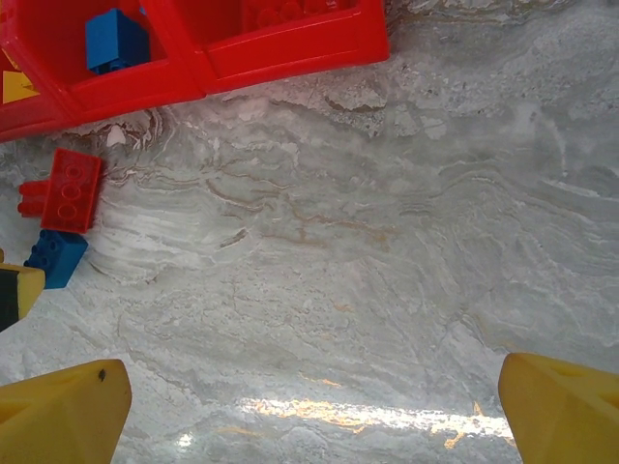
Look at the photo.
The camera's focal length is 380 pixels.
range to the blue brick @ (56, 255) from gripper tips: 11.8 inches.
the red lego @ (63, 198) left/right of gripper: Left.
depth reading for the red lego @ (63, 198): 11.7 inches.
